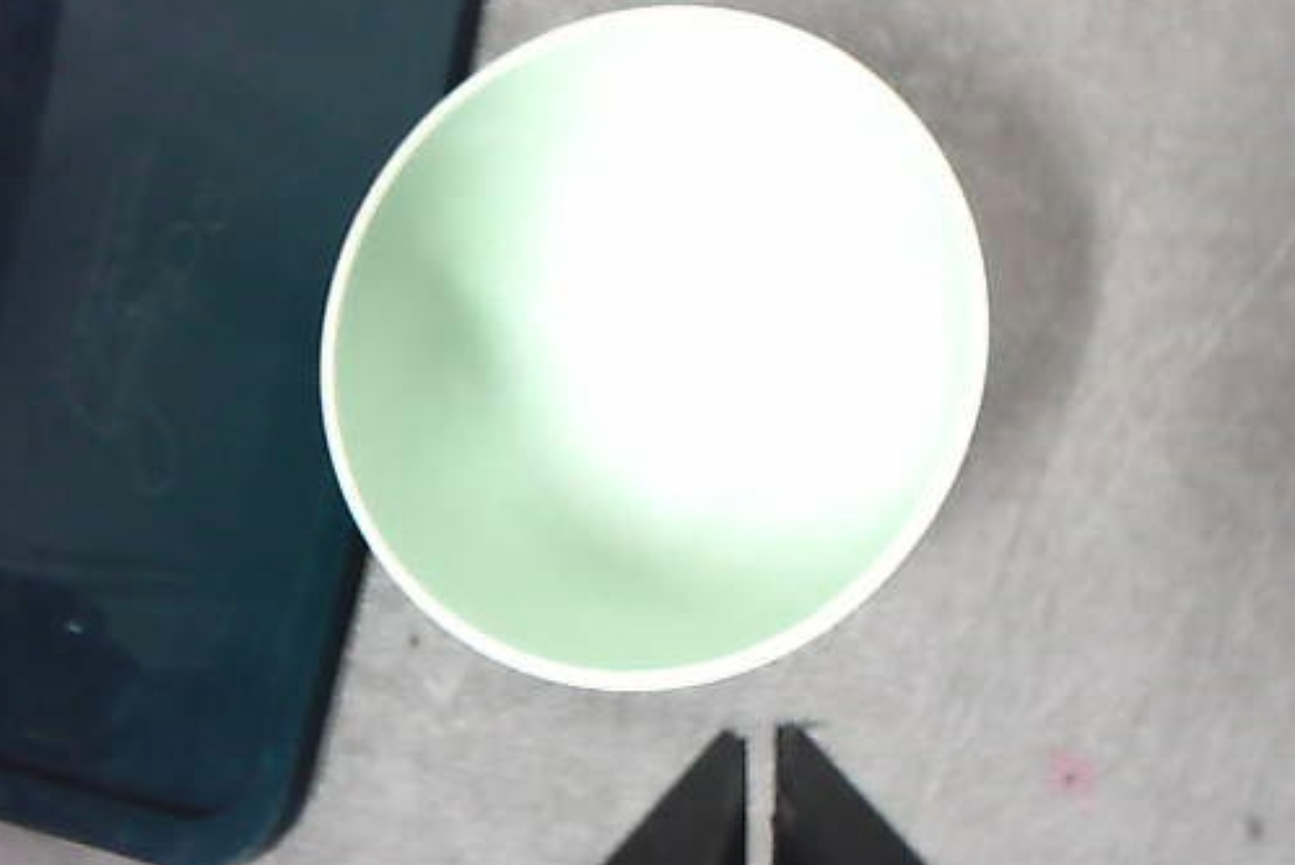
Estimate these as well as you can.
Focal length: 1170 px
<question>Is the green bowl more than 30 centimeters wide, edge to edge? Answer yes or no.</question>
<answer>No</answer>
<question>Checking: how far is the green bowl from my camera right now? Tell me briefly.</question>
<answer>The depth of the green bowl is 28.9 centimeters.</answer>
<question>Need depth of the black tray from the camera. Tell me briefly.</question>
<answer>The distance from the camera to the black tray is 31.2 centimeters.</answer>
